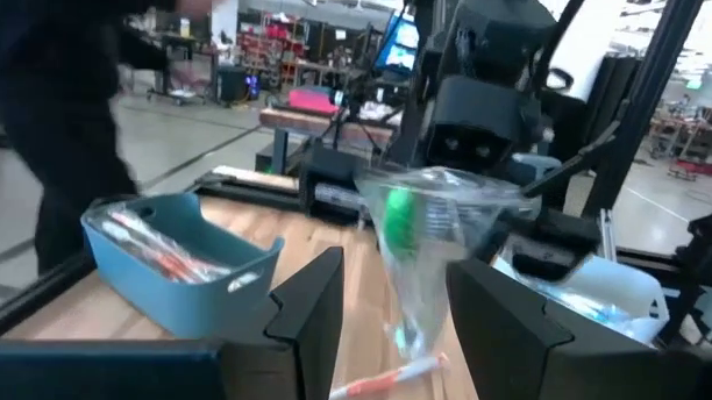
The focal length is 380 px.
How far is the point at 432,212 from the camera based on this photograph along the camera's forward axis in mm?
213

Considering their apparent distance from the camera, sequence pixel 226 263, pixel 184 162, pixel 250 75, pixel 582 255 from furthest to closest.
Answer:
pixel 250 75
pixel 184 162
pixel 226 263
pixel 582 255

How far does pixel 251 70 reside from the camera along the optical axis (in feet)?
17.05

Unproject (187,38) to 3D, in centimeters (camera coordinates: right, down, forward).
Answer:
(-225.5, -216.3, 509.9)

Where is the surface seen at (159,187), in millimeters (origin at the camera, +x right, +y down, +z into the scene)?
(-1466, -91, 2833)

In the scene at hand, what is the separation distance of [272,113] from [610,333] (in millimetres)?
1763

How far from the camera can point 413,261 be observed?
21.0 centimetres

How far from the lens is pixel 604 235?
0.64 metres

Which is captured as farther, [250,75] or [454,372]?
[250,75]

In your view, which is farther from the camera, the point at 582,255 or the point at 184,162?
the point at 184,162

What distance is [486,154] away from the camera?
0.716 feet

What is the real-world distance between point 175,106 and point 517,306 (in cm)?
589.9

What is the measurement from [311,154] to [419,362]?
0.27m

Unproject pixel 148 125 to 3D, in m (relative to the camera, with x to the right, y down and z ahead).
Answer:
(-2.364, -0.854, 4.321)

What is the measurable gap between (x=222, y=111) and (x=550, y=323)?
563.3 cm

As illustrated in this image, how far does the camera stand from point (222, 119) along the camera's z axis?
194.07 inches

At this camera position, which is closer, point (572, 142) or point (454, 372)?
point (454, 372)

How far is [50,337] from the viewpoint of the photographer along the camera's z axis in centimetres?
35.5

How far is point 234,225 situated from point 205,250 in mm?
129

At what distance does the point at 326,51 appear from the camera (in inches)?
197.11

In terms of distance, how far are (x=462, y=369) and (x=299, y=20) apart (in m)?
5.25

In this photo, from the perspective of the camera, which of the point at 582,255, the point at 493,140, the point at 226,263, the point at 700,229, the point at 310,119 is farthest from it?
the point at 310,119

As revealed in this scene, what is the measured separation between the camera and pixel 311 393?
66 millimetres
